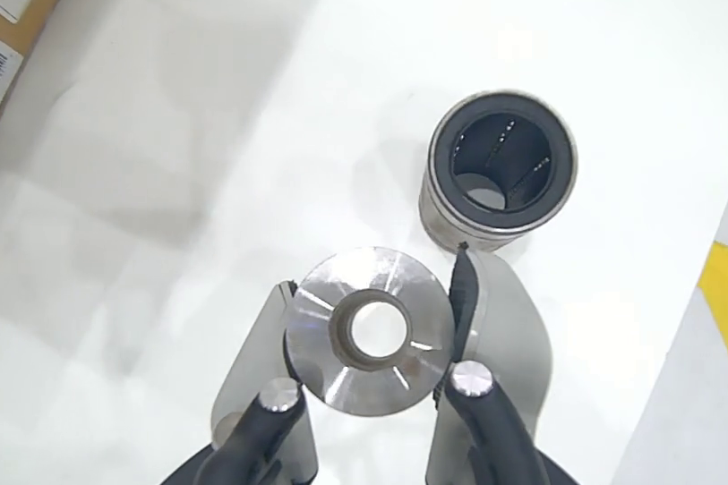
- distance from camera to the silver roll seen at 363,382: 10.3 centimetres.
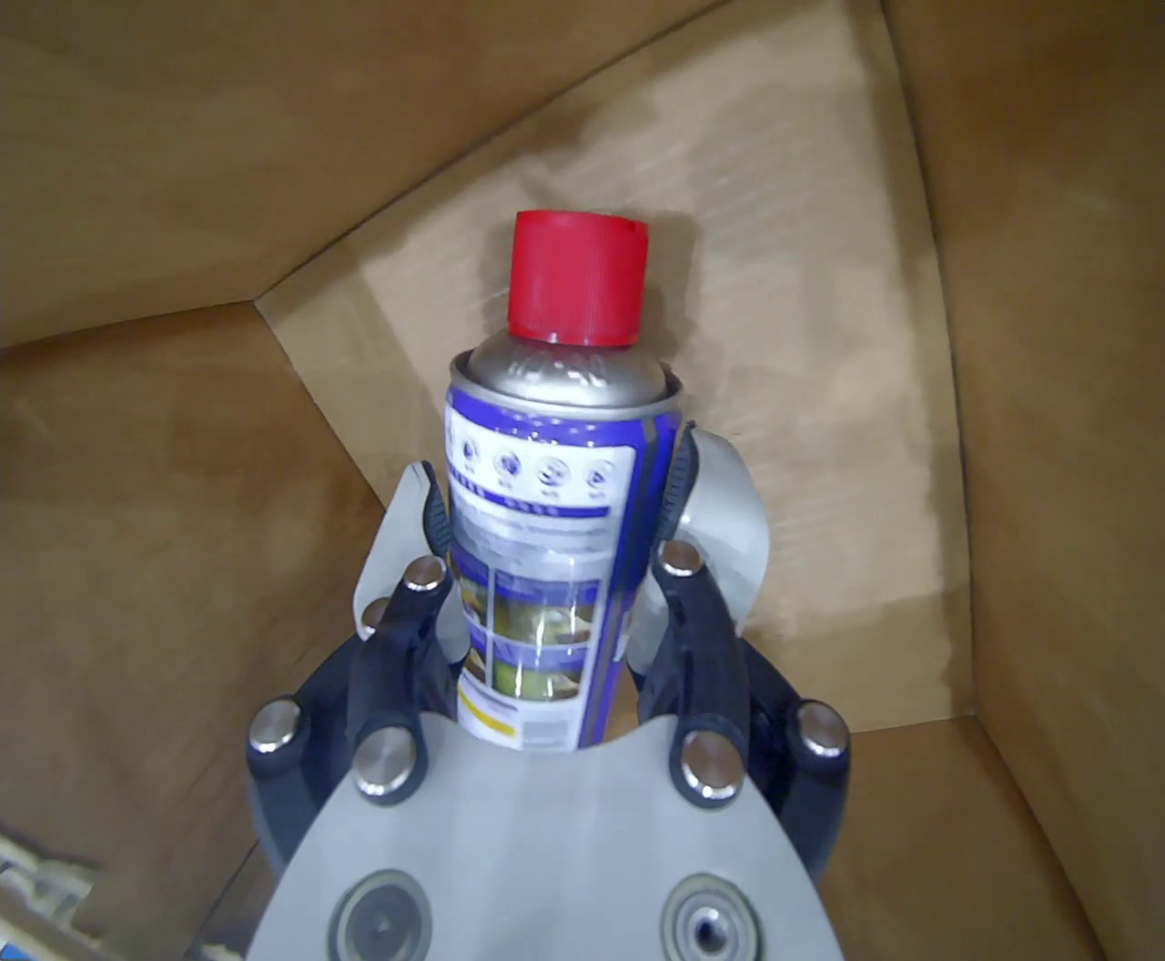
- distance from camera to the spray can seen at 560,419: 8.2 centimetres.
